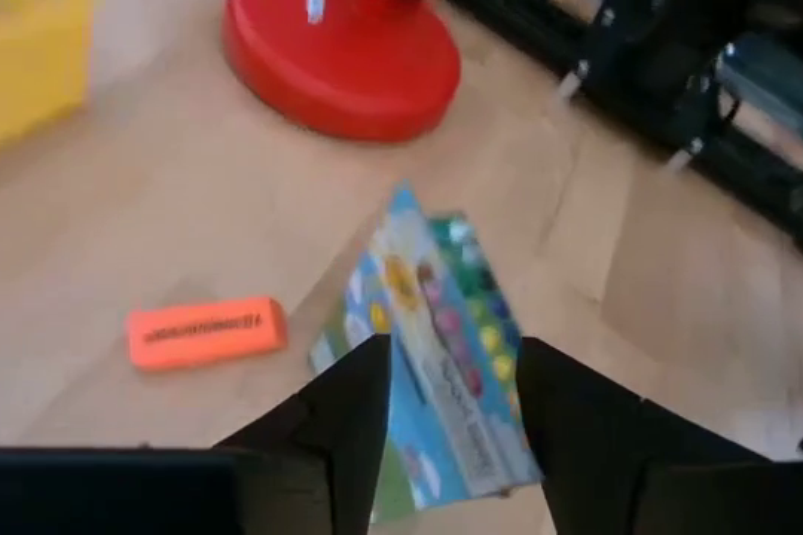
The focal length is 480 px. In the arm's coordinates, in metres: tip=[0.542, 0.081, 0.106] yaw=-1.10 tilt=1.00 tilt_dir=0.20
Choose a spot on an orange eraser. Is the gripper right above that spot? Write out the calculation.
Orange eraser: pixel (192, 335)
Spot straight below the gripper: (332, 460)
Error right in the image ≈ -0.063 m
Error up in the image ≈ 0.042 m
Image right, in the arm's axes = (cos(yaw), sin(yaw)) = (cos(-1.10), sin(-1.10)) = (0.454, -0.891)
Image up, in the arm's axes = (-sin(yaw), cos(yaw)) = (0.891, 0.454)
Move = error right × image right + error up × image up = -0.063 × (0.454, -0.891) + 0.042 × (0.891, 0.454) = (0.009, 0.075) m
New position = tip + move = (0.542, 0.081) + (0.009, 0.075) = (0.551, 0.156) m
Distance to move = √(0.009² + 0.075²) = 0.076 m
Lined up (within 0.02 m)? 0.076 ≥ 0.02, so no
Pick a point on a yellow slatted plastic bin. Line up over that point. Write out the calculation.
Yellow slatted plastic bin: pixel (8, 45)
Spot straight below the gripper: (332, 460)
Error right in the image ≈ -0.144 m
Error up in the image ≈ 0.118 m
Image right, in the arm's axes = (cos(yaw), sin(yaw)) = (cos(-1.10), sin(-1.10)) = (0.454, -0.891)
Image up, in the arm's axes = (-sin(yaw), cos(yaw)) = (0.891, 0.454)
Move = error right × image right + error up × image up = -0.144 × (0.454, -0.891) + 0.118 × (0.891, 0.454) = (0.040, 0.182) m
New position = tip + move = (0.542, 0.081) + (0.040, 0.182) = (0.582, 0.263) m
Distance to move = √(0.040² + 0.182²) = 0.186 m
Lined up to begin with (within 0.02 m)? 0.186 ≥ 0.02, so no
